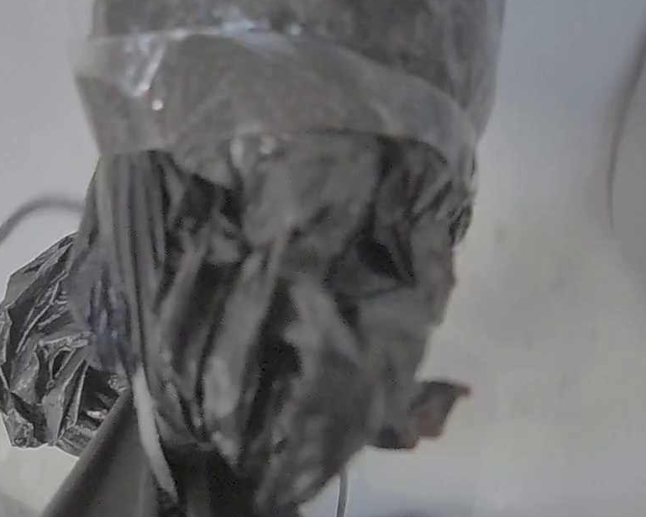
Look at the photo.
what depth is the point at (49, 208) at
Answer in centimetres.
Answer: 18.8
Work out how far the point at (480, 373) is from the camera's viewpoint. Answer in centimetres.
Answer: 27.3
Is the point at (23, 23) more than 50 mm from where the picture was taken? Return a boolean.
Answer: True
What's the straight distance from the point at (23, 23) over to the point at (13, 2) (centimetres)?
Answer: 1.0
